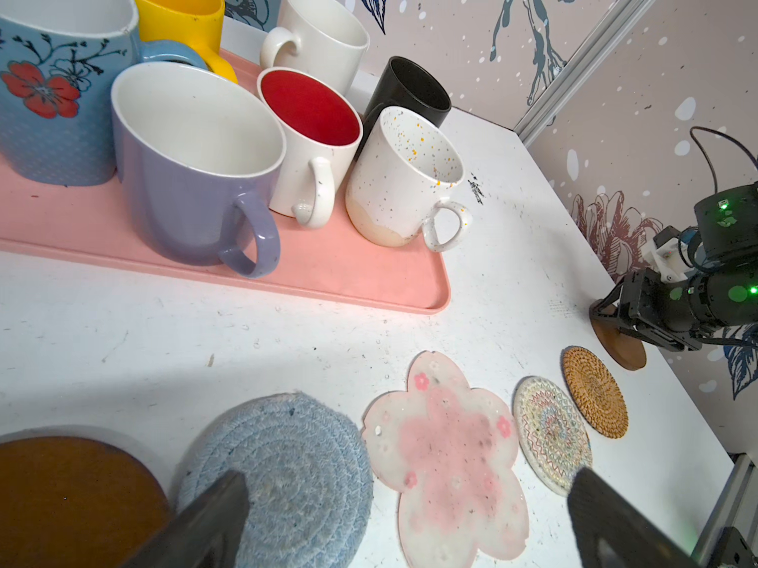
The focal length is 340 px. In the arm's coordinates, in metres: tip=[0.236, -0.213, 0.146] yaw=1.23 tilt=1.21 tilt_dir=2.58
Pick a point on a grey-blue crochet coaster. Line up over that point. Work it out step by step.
Grey-blue crochet coaster: at (283, 439)
Going straight down, the gripper lands at: (280, 534)
Gap right in the image ≈ -0.008 m
Gap up in the image ≈ 0.045 m
Image right, in the arm's axes = (cos(yaw), sin(yaw)) = (cos(1.23), sin(1.23)) = (0.334, 0.942)
Image up, in the arm's axes = (-sin(yaw), cos(yaw)) = (-0.942, 0.334)
Move = gap right · image right + gap up · image up = -0.008 · (0.334, 0.942) + 0.045 · (-0.942, 0.334) = (-0.045, 0.007) m
Goal = tip + move = (0.236, -0.213) + (-0.045, 0.007) = (0.191, -0.206) m
Length of the move = √((-0.045)² + 0.007²) = 0.046 m
Lined up before moving (within 0.02 m)? 0.046 ≥ 0.02, so no
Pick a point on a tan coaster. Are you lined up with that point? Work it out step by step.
Tan coaster: at (595, 393)
Going straight down, the gripper lands at: (280, 534)
Gap right in the image ≈ 0.347 m
Gap up in the image ≈ 0.146 m
Image right, in the arm's axes = (cos(yaw), sin(yaw)) = (cos(1.23), sin(1.23)) = (0.334, 0.942)
Image up, in the arm's axes = (-sin(yaw), cos(yaw)) = (-0.942, 0.334)
Move = gap right · image right + gap up · image up = 0.347 · (0.334, 0.942) + 0.146 · (-0.942, 0.334) = (-0.022, 0.376) m
Goal = tip + move = (0.236, -0.213) + (-0.022, 0.376) = (0.214, 0.163) m
Length of the move = √((-0.022)² + 0.376²) = 0.377 m
Lined up (within 0.02 m)? 0.377 ≥ 0.02, so no
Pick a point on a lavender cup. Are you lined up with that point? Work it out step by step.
Lavender cup: at (200, 138)
Going straight down, the gripper lands at: (280, 534)
Gap right in the image ≈ -0.115 m
Gap up in the image ≈ 0.208 m
Image right, in the arm's axes = (cos(yaw), sin(yaw)) = (cos(1.23), sin(1.23)) = (0.334, 0.942)
Image up, in the arm's axes = (-sin(yaw), cos(yaw)) = (-0.942, 0.334)
Move = gap right · image right + gap up · image up = -0.115 · (0.334, 0.942) + 0.208 · (-0.942, 0.334) = (-0.234, -0.039) m
Goal = tip + move = (0.236, -0.213) + (-0.234, -0.039) = (0.002, -0.252) m
Length of the move = √((-0.234)² + (-0.039)²) = 0.237 m
Lined up (within 0.02 m)? 0.237 ≥ 0.02, so no
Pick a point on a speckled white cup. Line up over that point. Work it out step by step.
Speckled white cup: at (409, 169)
Going straight down, the gripper lands at: (280, 534)
Gap right in the image ≈ 0.028 m
Gap up in the image ≈ 0.220 m
Image right, in the arm's axes = (cos(yaw), sin(yaw)) = (cos(1.23), sin(1.23)) = (0.334, 0.942)
Image up, in the arm's axes = (-sin(yaw), cos(yaw)) = (-0.942, 0.334)
Move = gap right · image right + gap up · image up = 0.028 · (0.334, 0.942) + 0.220 · (-0.942, 0.334) = (-0.198, 0.100) m
Goal = tip + move = (0.236, -0.213) + (-0.198, 0.100) = (0.038, -0.113) m
Length of the move = √((-0.198)² + 0.100²) = 0.222 m
Lined up before moving (within 0.02 m)? 0.222 ≥ 0.02, so no
